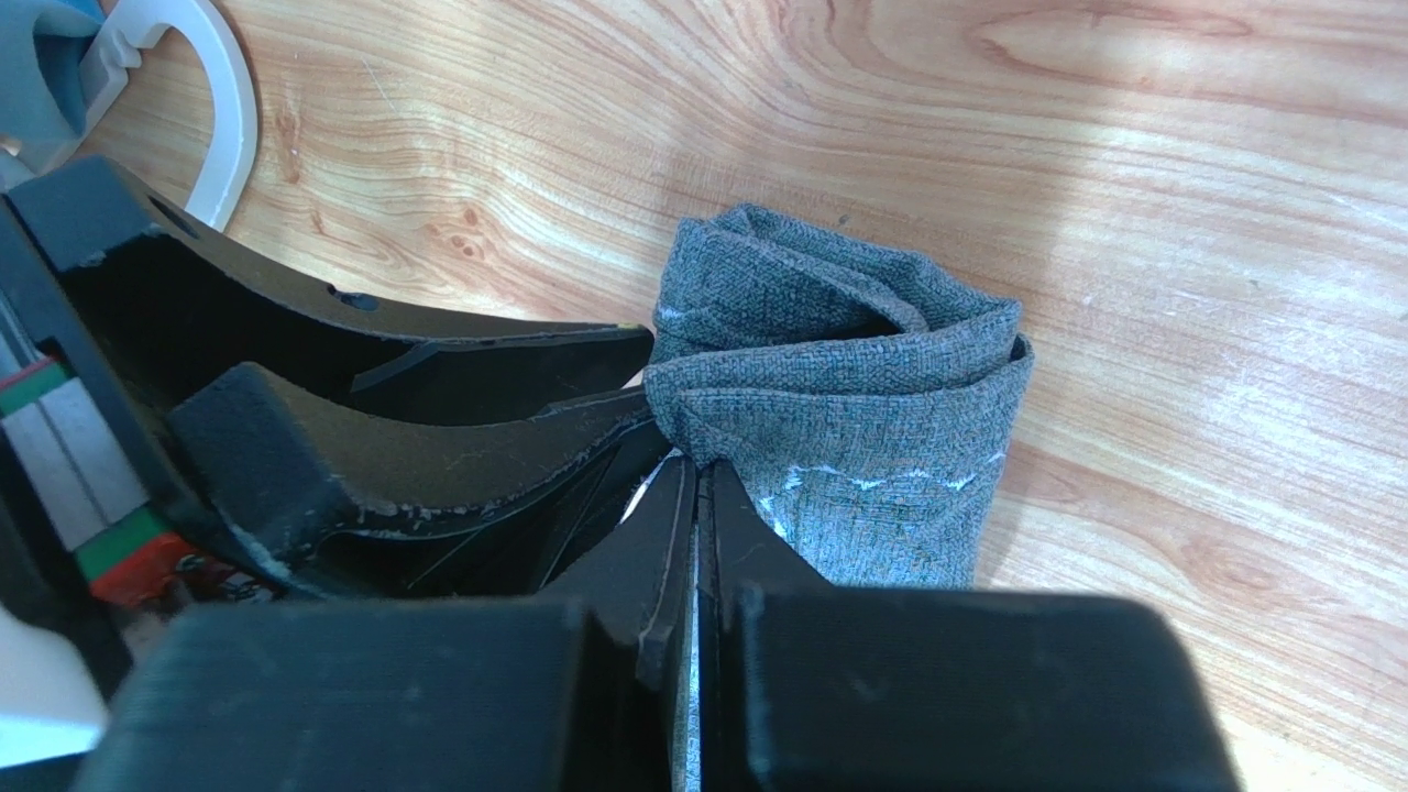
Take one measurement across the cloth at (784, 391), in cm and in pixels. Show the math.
Real size ~ 7.9 cm
Opposite edges: (654, 355), (1005, 452)
Size in pixels = sqrt((1005 - 654)**2 + (452 - 355)**2) = 364 px
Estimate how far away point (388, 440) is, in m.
0.093
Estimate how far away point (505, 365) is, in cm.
14.5
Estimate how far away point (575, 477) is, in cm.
13.7
